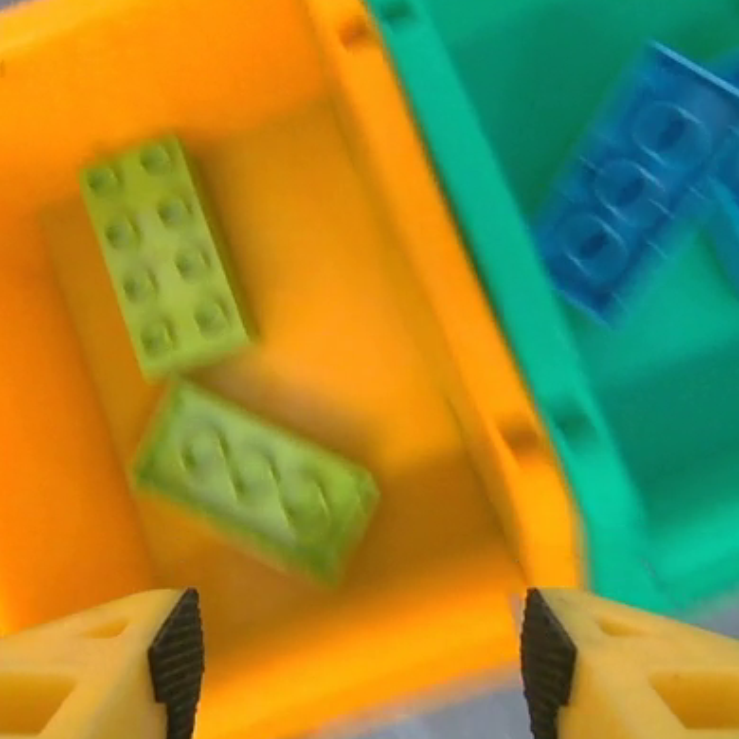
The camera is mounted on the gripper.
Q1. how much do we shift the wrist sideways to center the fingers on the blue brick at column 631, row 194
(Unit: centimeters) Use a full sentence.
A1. The lateral move that lines the hand up with the blue brick at column 631, row 194 is 6.9 cm to the right.

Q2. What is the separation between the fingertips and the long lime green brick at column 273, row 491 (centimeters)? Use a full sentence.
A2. The long lime green brick at column 273, row 491 sits 11.6 cm from the gripper's fingertips.

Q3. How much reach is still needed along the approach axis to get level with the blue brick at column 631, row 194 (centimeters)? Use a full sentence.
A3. Ignoring sideways offset, the blue brick at column 631, row 194 is ahead of the fingertips along the gripper's axis by 11.7 cm.

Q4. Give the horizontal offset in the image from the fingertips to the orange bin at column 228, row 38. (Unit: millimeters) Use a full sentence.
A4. The TCP must translate sideways to align with the orange bin at column 228, row 38, by 32 mm to the left.

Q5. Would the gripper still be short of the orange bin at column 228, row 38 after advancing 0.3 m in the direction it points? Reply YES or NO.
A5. NO.

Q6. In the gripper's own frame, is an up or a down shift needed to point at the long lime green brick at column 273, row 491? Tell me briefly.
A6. Move the gripper down.

